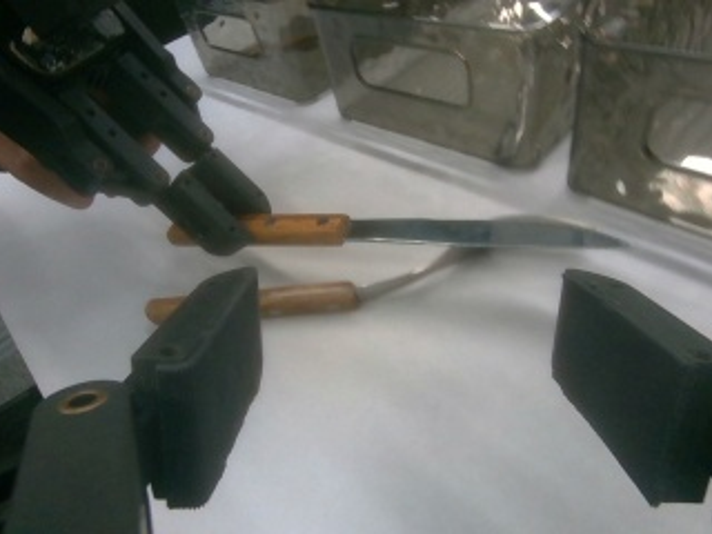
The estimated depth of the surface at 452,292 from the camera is 214 mm.
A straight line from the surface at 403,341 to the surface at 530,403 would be 55 mm long.
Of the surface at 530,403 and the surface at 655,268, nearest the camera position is the surface at 530,403.
